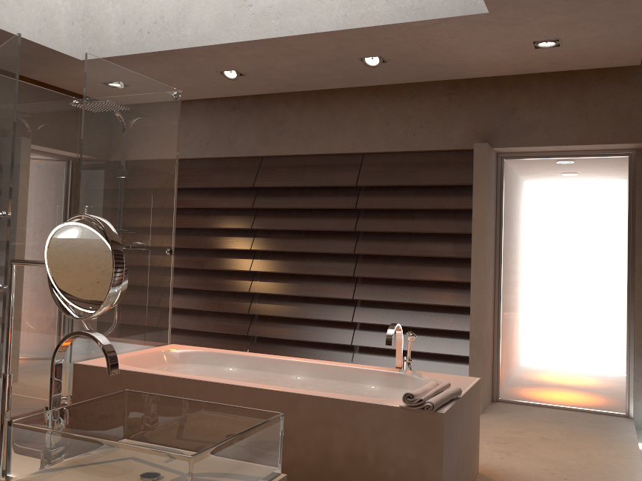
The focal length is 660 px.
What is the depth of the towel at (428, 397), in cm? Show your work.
Edges: (410, 407), (457, 387)
True span: about 22.7 cm
Span in the image = sqrt((457 - 410)^2 + (407 - 387)^2) = 51 px
Depth = focal length * true span / span in the image = 660 * 22.7 / 51 = 293.8 cm
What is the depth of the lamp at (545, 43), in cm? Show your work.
Edges: (533, 45), (560, 42)
True span: about 17.4 cm
Span in the image = sqrt((560 - 533)^2 + (45 - 42)^2) = 27 px
Depth = focal length * true span / span in the image = 660 * 17.4 / 27 = 425.3 cm
